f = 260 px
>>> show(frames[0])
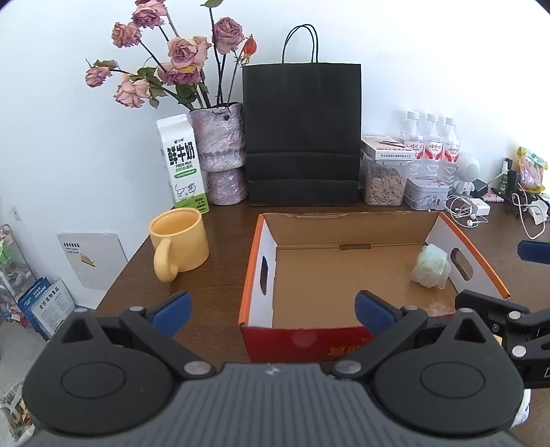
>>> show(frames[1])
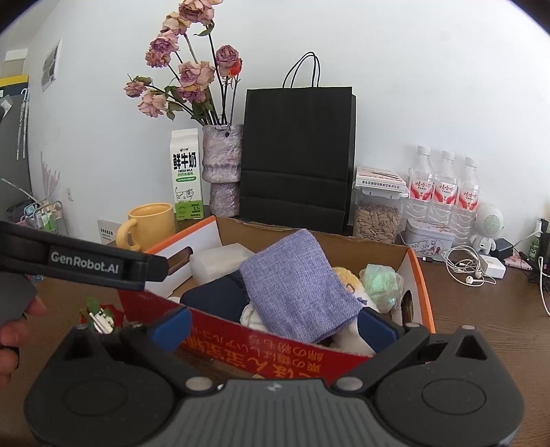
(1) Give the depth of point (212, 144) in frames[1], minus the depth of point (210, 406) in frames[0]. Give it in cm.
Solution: 53cm
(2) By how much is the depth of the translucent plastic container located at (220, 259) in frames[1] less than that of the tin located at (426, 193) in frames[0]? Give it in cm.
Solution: 18cm
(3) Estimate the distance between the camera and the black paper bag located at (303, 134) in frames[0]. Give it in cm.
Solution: ~52cm
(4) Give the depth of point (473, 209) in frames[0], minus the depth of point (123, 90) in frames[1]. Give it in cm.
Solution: -26cm
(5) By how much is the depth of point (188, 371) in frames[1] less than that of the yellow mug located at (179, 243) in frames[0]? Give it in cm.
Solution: 32cm
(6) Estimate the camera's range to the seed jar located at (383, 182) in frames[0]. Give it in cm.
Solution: ~55cm
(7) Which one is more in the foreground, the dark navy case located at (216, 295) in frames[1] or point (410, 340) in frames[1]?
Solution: Point (410, 340) in frames[1]
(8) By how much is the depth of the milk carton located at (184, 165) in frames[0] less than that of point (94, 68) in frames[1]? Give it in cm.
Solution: 27cm
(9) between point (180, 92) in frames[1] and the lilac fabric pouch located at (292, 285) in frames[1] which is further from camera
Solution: Point (180, 92) in frames[1]
